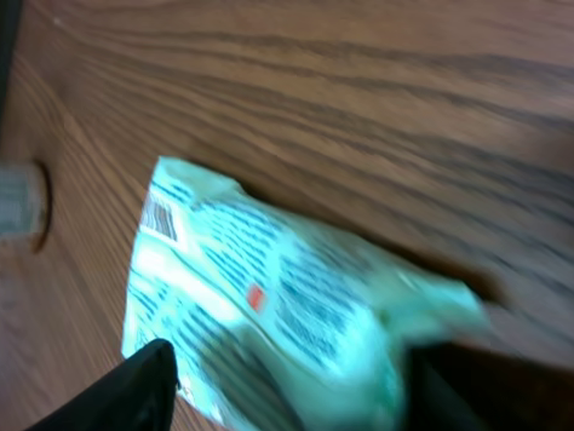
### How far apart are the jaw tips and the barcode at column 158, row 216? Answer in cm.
7.1 cm.

